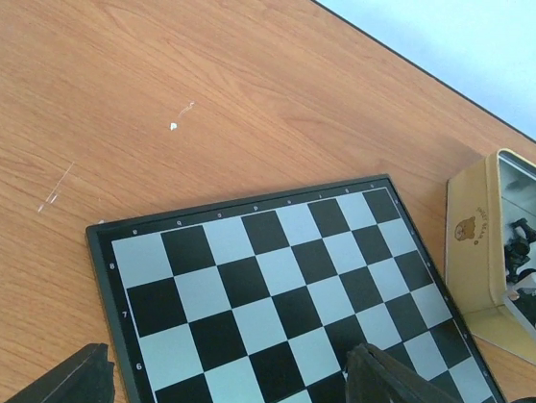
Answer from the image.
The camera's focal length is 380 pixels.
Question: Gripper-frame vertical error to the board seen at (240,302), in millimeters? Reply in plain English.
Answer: The TCP, moving up or down in the gripper frame to center on the board seen at (240,302), needs to go 79 mm down.

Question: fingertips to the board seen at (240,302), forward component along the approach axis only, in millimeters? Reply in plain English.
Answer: The fingertips would come level with the board seen at (240,302) after a forward move of 140 mm.

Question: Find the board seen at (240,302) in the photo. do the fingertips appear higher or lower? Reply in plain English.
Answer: The fingertips are lower in the photo.

